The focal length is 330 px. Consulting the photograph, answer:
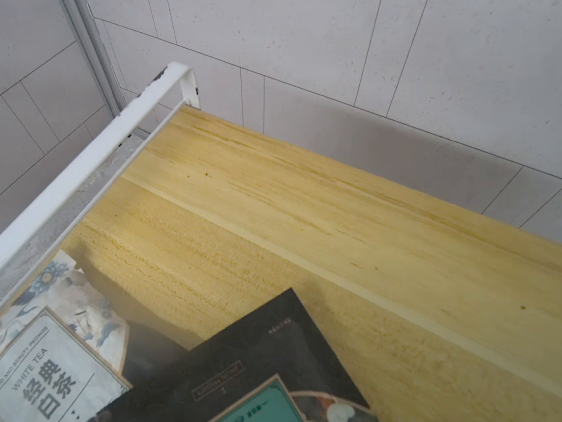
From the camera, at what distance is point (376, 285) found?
0.141m

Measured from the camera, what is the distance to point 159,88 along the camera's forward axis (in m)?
0.168

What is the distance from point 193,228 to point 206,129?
0.201ft

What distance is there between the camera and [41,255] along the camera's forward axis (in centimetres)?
13.5

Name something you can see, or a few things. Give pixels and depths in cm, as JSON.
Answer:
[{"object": "White Tea bag", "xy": [42, 388], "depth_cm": 10.4}]

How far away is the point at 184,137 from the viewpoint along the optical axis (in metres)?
0.184

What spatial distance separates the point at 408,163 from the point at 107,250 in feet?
1.207

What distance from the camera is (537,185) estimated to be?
37.5 centimetres

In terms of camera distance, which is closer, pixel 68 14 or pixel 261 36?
pixel 261 36

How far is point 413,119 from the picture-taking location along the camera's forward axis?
39.0 centimetres

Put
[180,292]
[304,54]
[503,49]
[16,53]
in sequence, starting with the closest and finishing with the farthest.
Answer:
[180,292], [503,49], [304,54], [16,53]

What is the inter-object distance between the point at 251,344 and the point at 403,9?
1.027 ft

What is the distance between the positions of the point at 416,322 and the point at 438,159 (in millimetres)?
310

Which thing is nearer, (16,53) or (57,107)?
(16,53)

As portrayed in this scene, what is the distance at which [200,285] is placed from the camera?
137mm

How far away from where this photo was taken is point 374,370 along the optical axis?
0.123 meters

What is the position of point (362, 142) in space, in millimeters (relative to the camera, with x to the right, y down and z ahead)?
(94, -75, 440)

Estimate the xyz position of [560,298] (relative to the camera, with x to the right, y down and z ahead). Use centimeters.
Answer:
(10.2, 3.1, 14.2)
